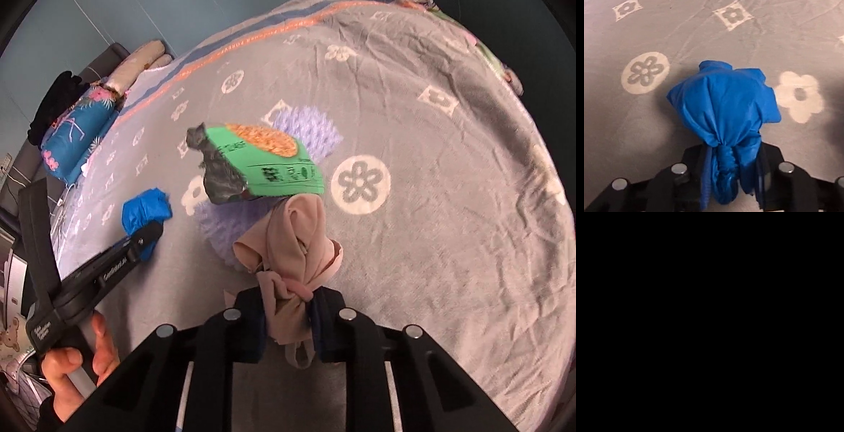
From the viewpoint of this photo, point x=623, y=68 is 0.17 metres away.
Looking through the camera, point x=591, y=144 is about 0.13 metres away.
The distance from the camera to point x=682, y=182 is 0.08 metres.
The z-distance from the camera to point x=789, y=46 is 0.17 metres.
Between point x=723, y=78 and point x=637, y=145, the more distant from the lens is point x=637, y=145.
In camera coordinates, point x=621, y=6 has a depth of 0.21 metres.
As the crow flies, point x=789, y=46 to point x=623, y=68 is 0.16 metres.
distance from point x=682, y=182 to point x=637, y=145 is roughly 0.07 metres
